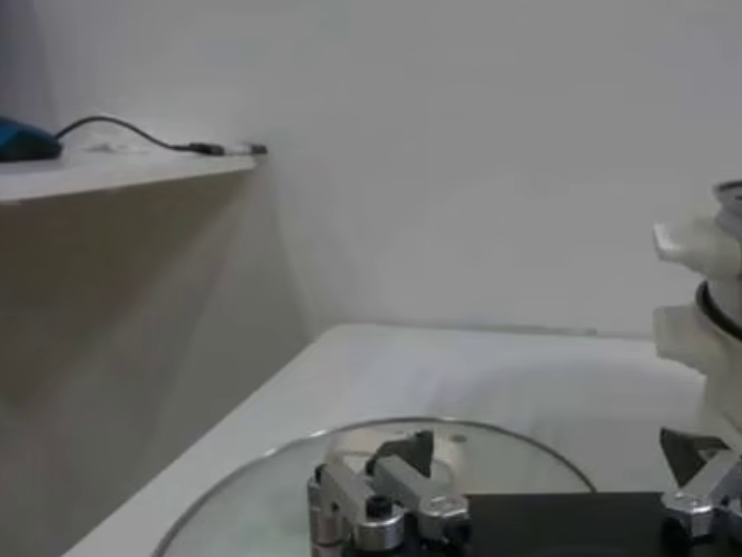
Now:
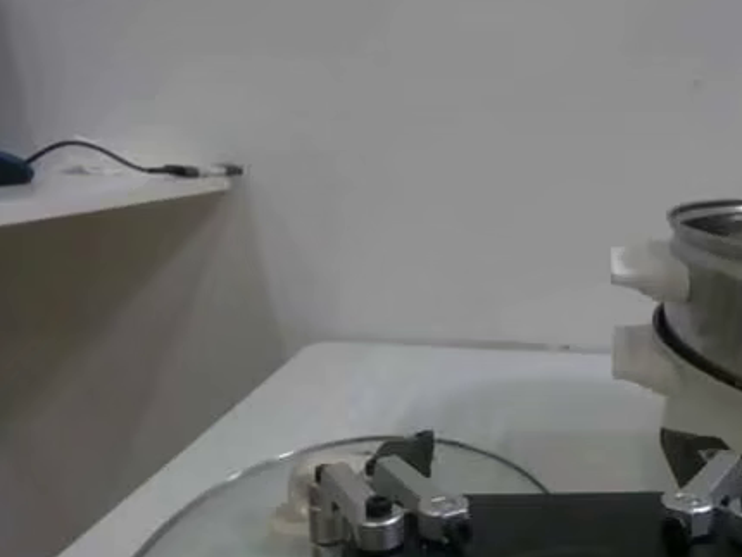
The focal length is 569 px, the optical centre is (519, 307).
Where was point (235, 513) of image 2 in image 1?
[267, 489]
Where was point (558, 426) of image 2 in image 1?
[586, 408]
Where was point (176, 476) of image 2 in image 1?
[208, 453]
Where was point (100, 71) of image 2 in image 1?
[125, 50]
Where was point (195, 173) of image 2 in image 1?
[221, 151]
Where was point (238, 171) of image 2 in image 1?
[263, 150]
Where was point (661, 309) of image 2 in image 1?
[705, 289]
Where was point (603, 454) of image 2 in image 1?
[633, 436]
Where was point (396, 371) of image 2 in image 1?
[420, 352]
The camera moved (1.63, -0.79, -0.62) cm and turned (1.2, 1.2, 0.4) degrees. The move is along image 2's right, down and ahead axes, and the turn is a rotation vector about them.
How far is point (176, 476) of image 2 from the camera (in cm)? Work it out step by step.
Match in image 1: (208, 453)
Lens distortion: small
With the camera's turn undone = (208, 453) rotated by (-1.2, -1.2, -0.4) degrees = (192, 470)
Disparity in x = 192 - 176 = 16 px
Pixels from centre = 192 - 519 = -327 px
Depth = (focal length * move right - pixels from centre * move ahead) / disparity = (569 * 1.63 - (-327) * (-0.62)) / 16 = (927.47 - 202.74) / 16 = 724.73 / 16 = 45.3 cm
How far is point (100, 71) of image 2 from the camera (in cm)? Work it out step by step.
Match in image 1: (125, 50)
Lens distortion: small
With the camera's turn undone = (125, 50) rotated by (-1.2, -1.2, -0.4) degrees = (109, 63)
Disparity in x = 109 - 100 = 9 px, too small to triangulate
Depth ≈ 69.8 cm
